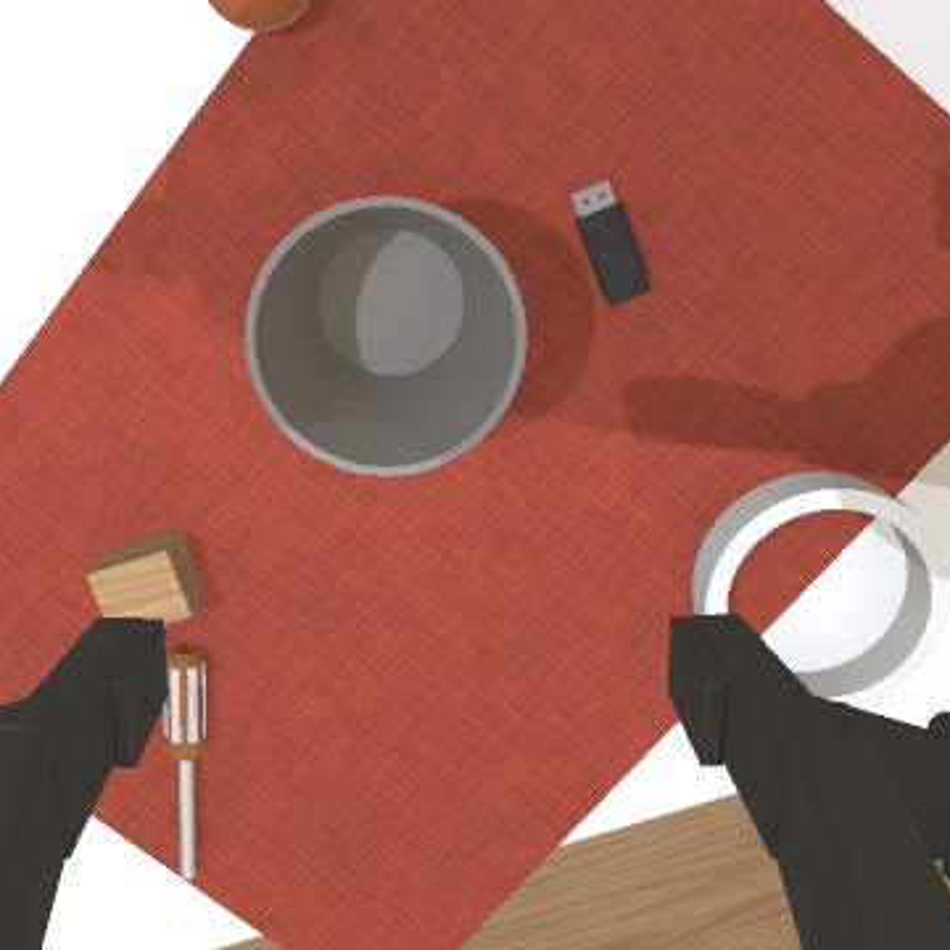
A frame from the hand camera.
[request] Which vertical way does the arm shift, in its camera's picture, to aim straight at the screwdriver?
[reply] Down from the camera's view.
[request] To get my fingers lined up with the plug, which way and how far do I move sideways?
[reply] 0.071 m to the right to line up with the plug.
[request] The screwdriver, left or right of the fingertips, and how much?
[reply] I'd say 0.090 m to the left.
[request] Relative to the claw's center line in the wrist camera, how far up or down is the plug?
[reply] Shift 0.022 m up to line up.
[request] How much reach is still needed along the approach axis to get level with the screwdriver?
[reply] Approx. 0.309 m.
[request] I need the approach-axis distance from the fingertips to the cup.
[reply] Roughly 0.320 m.
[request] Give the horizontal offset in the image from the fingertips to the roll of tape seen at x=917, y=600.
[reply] 0.195 m to the right, more or less.
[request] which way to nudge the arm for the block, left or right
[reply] Confirmed: left.
